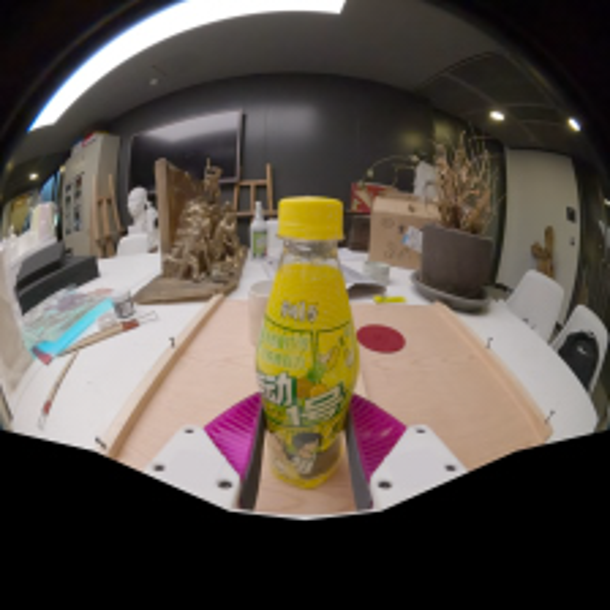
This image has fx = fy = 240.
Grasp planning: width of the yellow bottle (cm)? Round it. I'd put it at 5 centimeters.
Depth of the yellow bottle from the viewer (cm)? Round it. Its depth is about 11 centimeters.
